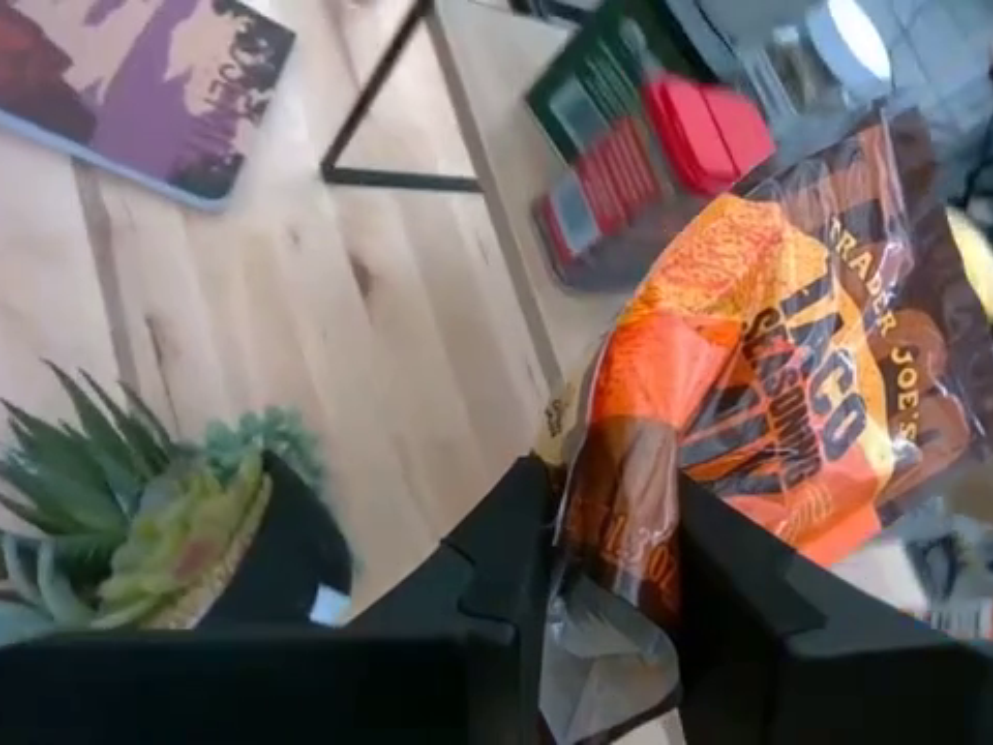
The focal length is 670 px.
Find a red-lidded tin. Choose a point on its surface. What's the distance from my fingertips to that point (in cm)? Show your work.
Where the fingertips would meet: pixel (602, 490), depth: about 10.9 cm
Red-lidded tin: pixel (679, 152), depth: about 22.6 cm
Forward = object depth - fingertip depth = 22.6 - 10.9 = 11.7 cm
Right of the fingertips: about 3.8 cm
Down from the fingertips: about -9.5 cm
Straight-line distance = sqrt(forward^2 + right^2 + down^2) = sqrt(11.7^2 + 3.8^2 + (-9.5)^2) = 15.5 cm
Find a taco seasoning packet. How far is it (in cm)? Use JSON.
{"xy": [793, 375], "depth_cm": 11.6}
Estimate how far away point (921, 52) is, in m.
3.52
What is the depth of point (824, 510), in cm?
12.1
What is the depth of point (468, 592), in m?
0.06
